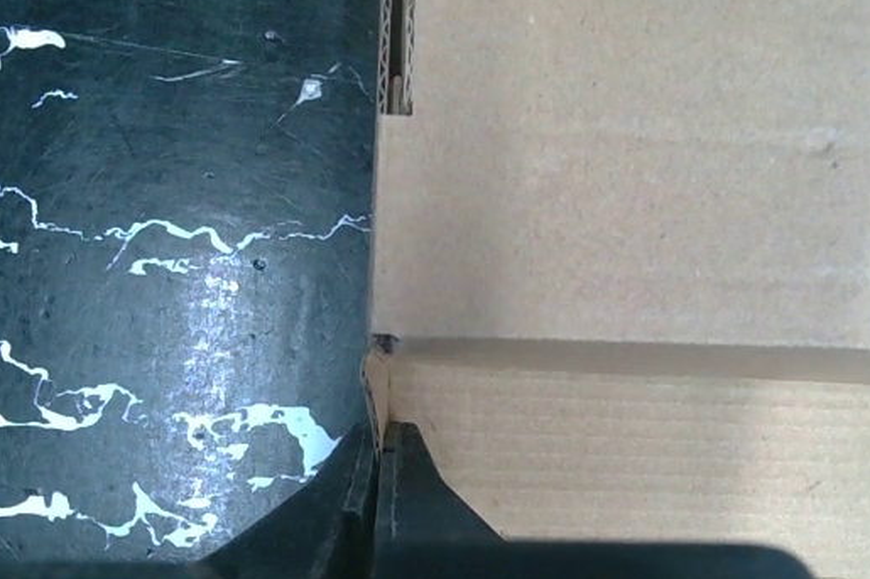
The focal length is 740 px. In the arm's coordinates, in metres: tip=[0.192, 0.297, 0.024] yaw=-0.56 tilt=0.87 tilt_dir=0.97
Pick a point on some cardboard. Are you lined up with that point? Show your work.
Cardboard: pixel (752, 218)
Where the gripper would land if lowered straight down: (379, 433)
Gap right in the picture ≈ 0.053 m
Gap up in the picture ≈ 0.037 m
Picture right, in the arm's axes = (cos(yaw), sin(yaw)) = (cos(-0.56), sin(-0.56)) = (0.847, -0.531)
Picture up, in the arm's axes = (-sin(yaw), cos(yaw)) = (0.531, 0.847)
Move = gap right × picture right + gap up × picture up = 0.053 × (0.847, -0.531) + 0.037 × (0.531, 0.847) = (0.065, 0.003) m
Target = tip + move = (0.192, 0.297) + (0.065, 0.003) = (0.257, 0.300) m
Distance to move = √(0.065² + 0.003²) = 0.065 m
Lined up (within 0.02 m)? 0.065 ≥ 0.02, so no
